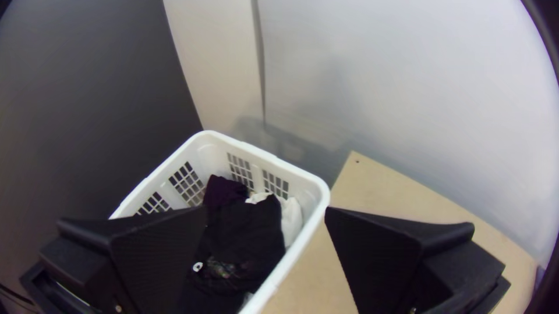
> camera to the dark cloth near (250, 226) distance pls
44.7 centimeters.
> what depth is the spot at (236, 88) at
79.9 centimeters.
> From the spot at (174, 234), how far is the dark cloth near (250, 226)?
39.4 centimeters.
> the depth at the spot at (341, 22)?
37.4 centimeters.
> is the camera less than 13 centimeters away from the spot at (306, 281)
No.
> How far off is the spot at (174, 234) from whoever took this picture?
7.2 centimeters.
